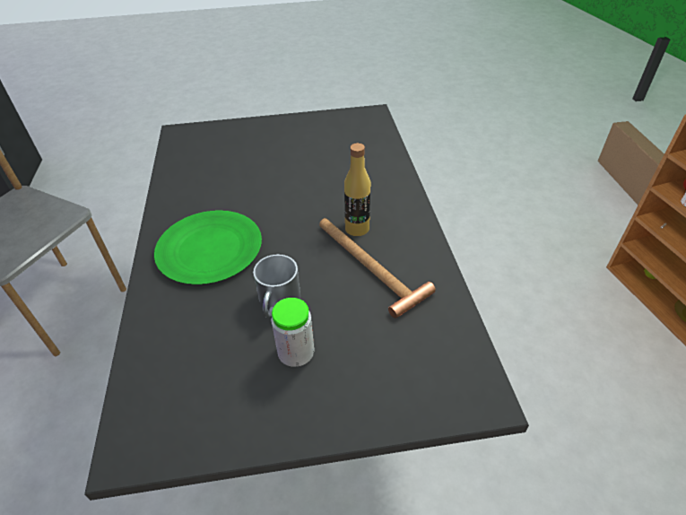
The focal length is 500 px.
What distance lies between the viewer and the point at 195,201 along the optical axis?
1.305m

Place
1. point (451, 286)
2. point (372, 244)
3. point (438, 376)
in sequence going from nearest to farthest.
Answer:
point (438, 376), point (451, 286), point (372, 244)

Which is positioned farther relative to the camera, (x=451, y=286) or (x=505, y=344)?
(x=505, y=344)

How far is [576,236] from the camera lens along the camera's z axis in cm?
245.0

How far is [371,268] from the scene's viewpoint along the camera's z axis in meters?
1.096

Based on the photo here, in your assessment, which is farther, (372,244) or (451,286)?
(372,244)

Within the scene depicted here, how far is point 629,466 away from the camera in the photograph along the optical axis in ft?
5.450

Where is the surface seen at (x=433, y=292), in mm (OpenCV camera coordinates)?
(192, 75, 1055)

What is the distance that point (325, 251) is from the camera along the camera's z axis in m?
1.163

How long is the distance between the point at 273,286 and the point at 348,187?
294mm

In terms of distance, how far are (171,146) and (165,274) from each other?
0.561 meters

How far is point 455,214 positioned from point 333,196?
141.3cm

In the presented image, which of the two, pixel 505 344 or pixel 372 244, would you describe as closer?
pixel 372 244

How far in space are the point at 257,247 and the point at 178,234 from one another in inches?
8.21

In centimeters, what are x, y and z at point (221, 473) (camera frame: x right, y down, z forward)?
(-19.9, 35.1, 80.7)

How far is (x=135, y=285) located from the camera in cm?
109.7

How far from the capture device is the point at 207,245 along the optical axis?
1179 millimetres

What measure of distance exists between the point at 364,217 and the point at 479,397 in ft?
1.568

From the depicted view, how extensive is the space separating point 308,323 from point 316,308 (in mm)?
164

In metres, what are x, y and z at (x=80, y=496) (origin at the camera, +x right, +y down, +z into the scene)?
(-0.860, 0.782, 1.619)

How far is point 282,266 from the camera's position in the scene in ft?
3.441

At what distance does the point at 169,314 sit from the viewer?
103.8 cm

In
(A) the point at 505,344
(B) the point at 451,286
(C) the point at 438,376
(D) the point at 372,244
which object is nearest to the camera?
(C) the point at 438,376
